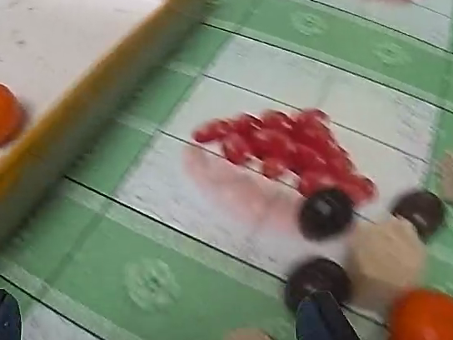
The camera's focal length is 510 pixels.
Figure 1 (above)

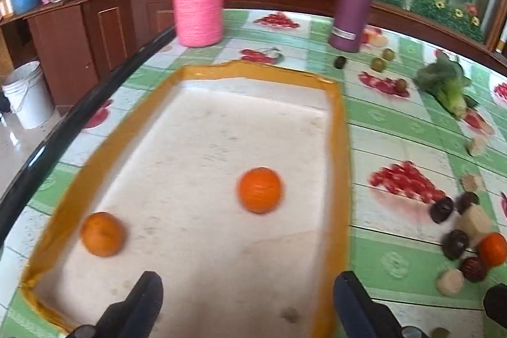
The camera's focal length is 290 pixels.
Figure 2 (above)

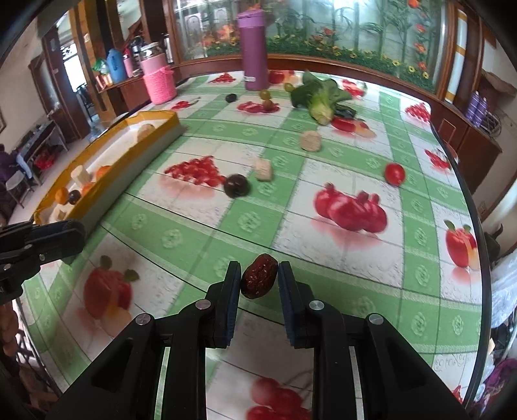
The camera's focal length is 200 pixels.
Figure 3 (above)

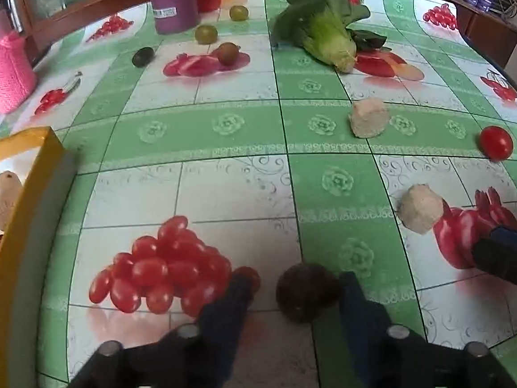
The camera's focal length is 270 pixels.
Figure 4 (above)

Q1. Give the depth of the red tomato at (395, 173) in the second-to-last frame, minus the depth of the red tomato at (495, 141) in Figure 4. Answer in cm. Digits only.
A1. 2.6

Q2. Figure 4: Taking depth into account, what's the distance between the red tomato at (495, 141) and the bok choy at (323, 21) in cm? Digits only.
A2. 18.8

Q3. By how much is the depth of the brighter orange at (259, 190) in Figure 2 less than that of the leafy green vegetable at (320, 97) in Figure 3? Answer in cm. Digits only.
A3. 8.4

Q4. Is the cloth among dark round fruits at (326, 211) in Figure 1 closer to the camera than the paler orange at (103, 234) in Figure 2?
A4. No

